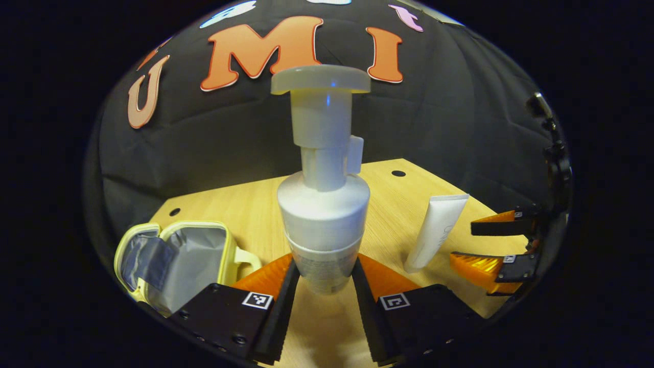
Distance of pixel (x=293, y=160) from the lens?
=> 56.6 cm
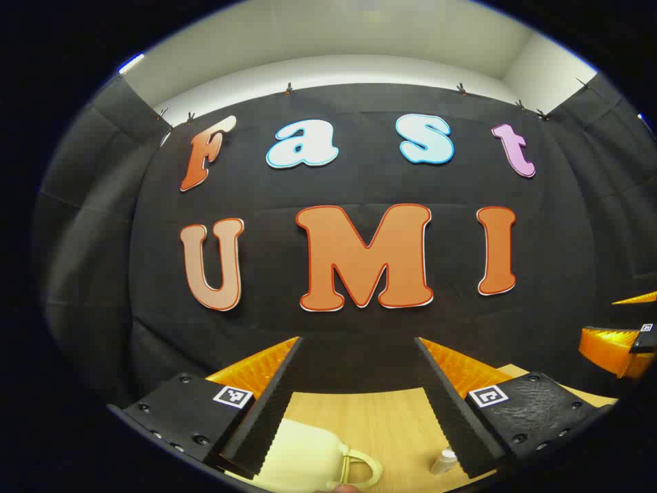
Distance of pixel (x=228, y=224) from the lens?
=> 47.5 cm
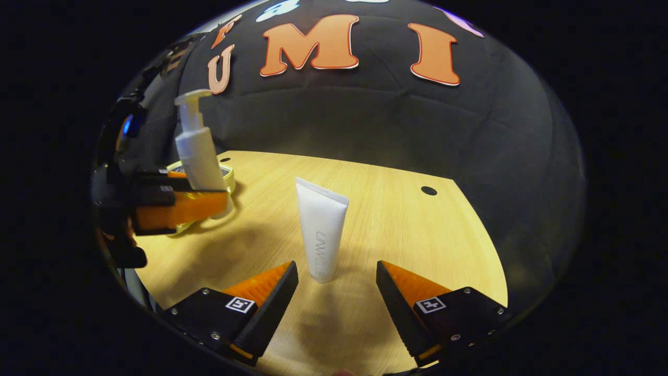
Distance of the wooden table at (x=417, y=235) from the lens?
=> 31.9 cm
